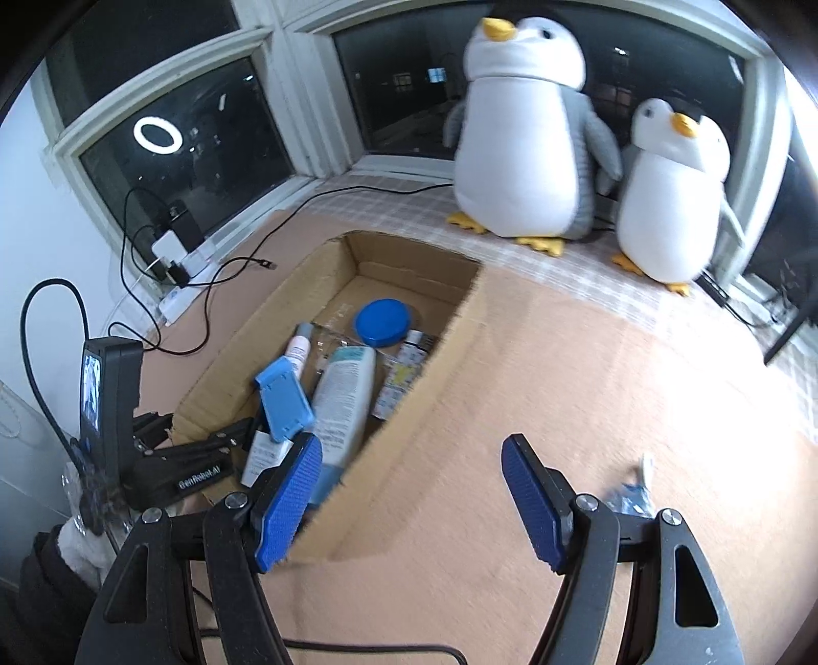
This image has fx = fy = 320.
How far should the jaws open to grab the blue lid at 382,324? A rough figure will do. Reply in plain English. -> I'd estimate 2 inches.
What is the depth value of the blue lid at 382,324? A rough figure will do. Reply in plain English. -> Estimated at 11 inches.
Where along the depth axis is the small white bottle at 296,352, counting from the camera? A rough figure will do. Reply in plain English. -> Depth: 11 inches.
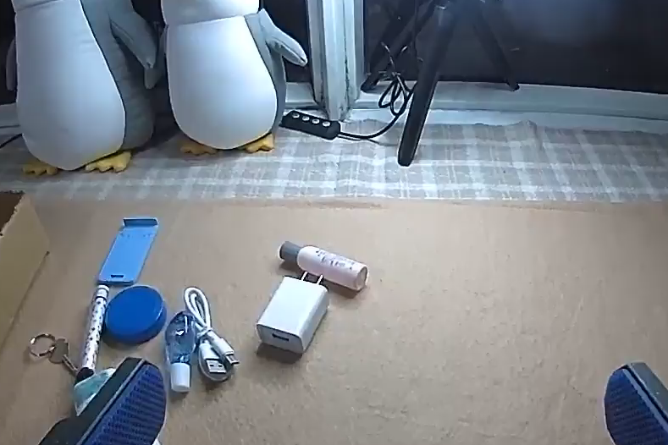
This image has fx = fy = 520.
What is the depth value of the white charger? A rough figure will do. Reply in plain English. -> Estimated at 14 inches.
